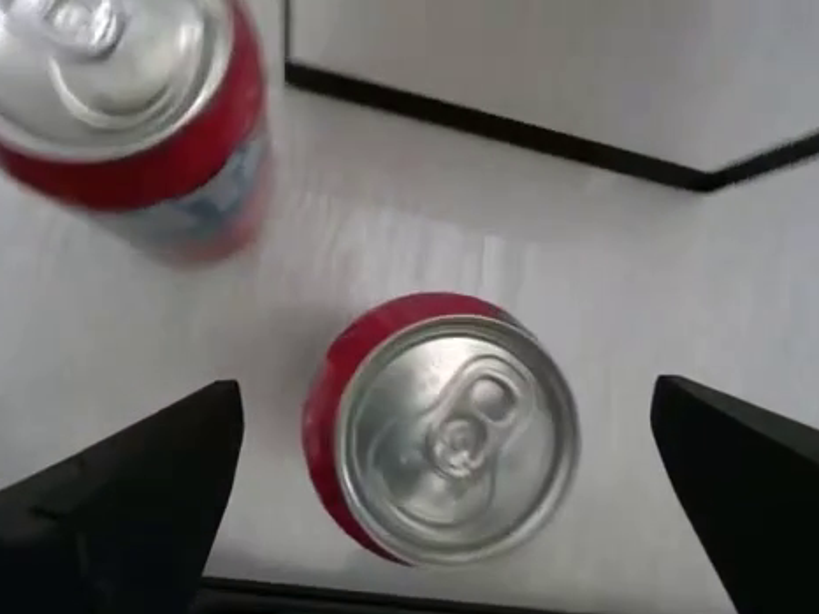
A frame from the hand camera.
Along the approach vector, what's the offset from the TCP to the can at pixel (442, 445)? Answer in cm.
roughly 0.6 centimeters

